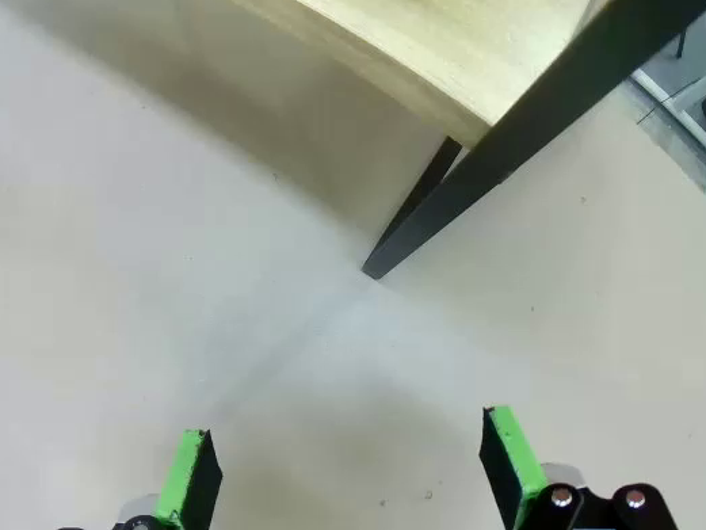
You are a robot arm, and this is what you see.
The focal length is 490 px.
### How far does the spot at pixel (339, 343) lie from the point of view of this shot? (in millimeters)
around 252 millimeters

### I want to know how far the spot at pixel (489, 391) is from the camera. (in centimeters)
around 26.0 centimeters

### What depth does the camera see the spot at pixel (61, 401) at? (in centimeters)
around 22.1 centimeters

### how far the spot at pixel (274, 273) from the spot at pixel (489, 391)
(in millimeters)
around 136 millimeters

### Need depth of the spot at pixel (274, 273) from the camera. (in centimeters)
around 25.3 centimeters

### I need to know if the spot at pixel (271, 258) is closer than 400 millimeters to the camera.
yes

